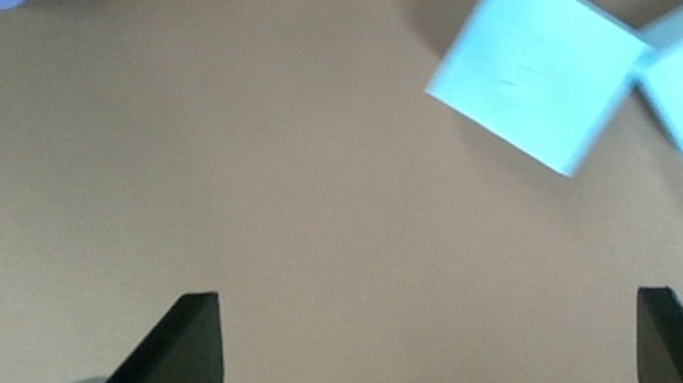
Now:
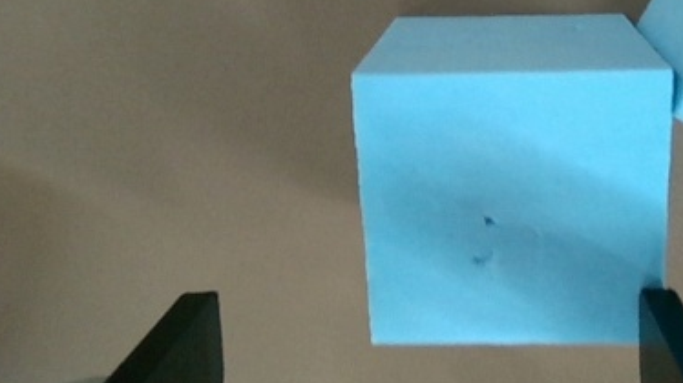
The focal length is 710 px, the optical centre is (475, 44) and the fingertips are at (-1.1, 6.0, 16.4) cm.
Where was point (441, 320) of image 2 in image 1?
[465, 100]
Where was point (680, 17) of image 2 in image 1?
[661, 32]
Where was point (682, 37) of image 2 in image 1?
[657, 39]
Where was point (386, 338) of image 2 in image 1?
[432, 92]
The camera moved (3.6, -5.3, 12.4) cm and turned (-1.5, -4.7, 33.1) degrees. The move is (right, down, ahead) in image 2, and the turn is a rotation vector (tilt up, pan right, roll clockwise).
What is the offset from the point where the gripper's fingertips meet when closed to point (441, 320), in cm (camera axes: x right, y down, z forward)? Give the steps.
Match in image 1: (465, 100)
Lens distortion: small
Without the rotation = (465, 100) rotated by (1.5, 4.7, -33.1) degrees = (547, 62)
Disparity in y = 62 - 320 = -258 px
Pixels from centre = 62 - 44 = 18 px
Depth = (focal length · move down - pixels from centre · move ahead) / disparity = (710 · (-5.3) - 18 · 12.4) / (-258) = (-3763 - 223.2) / (-258) = -3986.2 / (-258) = 15.5 cm
Right of the camera = (x - centre x) · depth / focal length = (441 - 475) · 15.5 / 710 = -0.7 cm
Down from the camera = (y - centre y) · depth / focal length = (320 - 44) · 15.5 / 710 = 6.0 cm
Offset = (right, down, depth) - fingertips = (-0.7, 6.0, 15.5) - (-1.1, 6.0, 16.4) = (0.4, 0.0, -0.9) cm
Between the fingers? yes
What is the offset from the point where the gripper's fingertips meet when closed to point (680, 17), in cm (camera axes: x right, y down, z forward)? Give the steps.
Match in image 1: (661, 32)
Lens distortion: small
Without the rotation = (661, 32) rotated by (1.5, 4.7, -33.1) degrees = (679, -105)
Disparity in y = -105 - 17 = -122 px
Pixels from centre = -105 - 44 = -149 px
Depth = (focal length · move down - pixels from centre · move ahead) / disparity = (710 · (-5.3) - (-149) · 12.4) / (-122) = (-3763 - (-1847.6)) / (-122) = -1915.4 / (-122) = 15.7 cm
Right of the camera = (x - centre x) · depth / focal length = (680 - 475) · 15.7 / 710 = 4.5 cm
Down from the camera = (y - centre y) · depth / focal length = (17 - 44) · 15.7 / 710 = -0.6 cm
Offset = (right, down, depth) - fingertips = (4.5, -0.6, 15.7) - (-1.1, 6.0, 16.4) = (5.6, -6.6, -0.7) cm
Between the fingers? no
